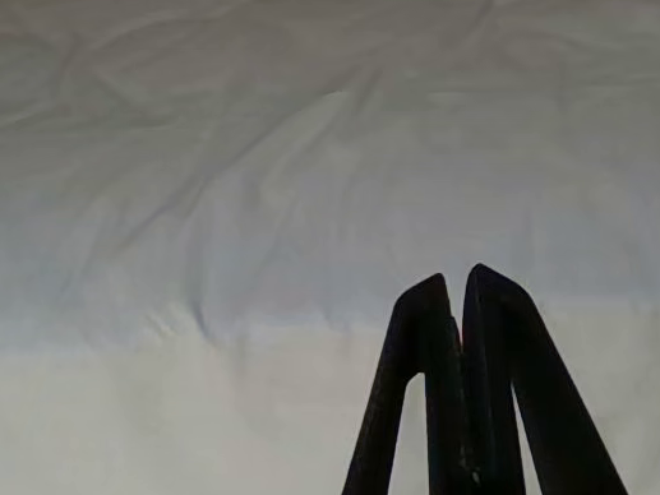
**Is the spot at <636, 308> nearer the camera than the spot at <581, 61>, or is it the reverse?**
spot at <636, 308>

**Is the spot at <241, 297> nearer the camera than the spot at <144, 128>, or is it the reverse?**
spot at <241, 297>

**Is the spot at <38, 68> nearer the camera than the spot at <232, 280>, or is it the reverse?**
spot at <232, 280>

